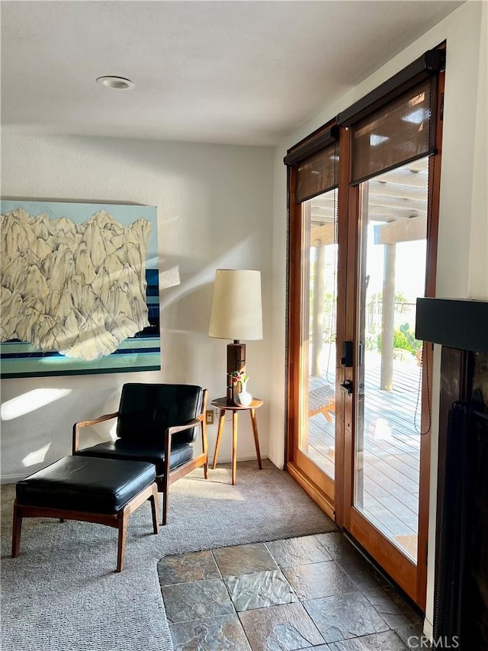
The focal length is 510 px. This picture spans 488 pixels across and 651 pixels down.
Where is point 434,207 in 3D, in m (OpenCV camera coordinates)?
(0.79, -0.49, 2.12)

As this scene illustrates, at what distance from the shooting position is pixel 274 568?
2.63m

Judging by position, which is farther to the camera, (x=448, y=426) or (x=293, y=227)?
(x=293, y=227)

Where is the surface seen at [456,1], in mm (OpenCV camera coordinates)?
(776, -1184, 1869)

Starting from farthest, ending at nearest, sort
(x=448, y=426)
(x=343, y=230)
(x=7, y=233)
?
(x=7, y=233)
(x=343, y=230)
(x=448, y=426)

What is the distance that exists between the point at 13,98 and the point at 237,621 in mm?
2989

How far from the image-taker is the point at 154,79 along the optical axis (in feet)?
8.56

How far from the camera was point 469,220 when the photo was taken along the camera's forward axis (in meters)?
1.87

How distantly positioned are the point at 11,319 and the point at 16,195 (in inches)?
34.8

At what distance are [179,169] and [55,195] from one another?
0.94 meters

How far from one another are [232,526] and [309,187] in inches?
87.4

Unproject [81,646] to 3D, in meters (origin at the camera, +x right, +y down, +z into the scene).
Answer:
(-0.65, 1.30, 2.07)

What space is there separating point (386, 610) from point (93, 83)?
116 inches

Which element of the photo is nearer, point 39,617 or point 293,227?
point 39,617

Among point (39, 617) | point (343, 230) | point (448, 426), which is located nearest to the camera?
point (448, 426)

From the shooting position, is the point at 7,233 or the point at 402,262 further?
the point at 7,233

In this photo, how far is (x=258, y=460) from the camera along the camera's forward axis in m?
3.95

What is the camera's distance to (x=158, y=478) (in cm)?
314

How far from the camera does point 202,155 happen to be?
3.94 metres

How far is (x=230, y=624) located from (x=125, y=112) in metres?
2.87

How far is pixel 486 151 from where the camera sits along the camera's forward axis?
5.80 feet

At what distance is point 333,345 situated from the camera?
318cm

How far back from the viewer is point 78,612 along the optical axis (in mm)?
2277
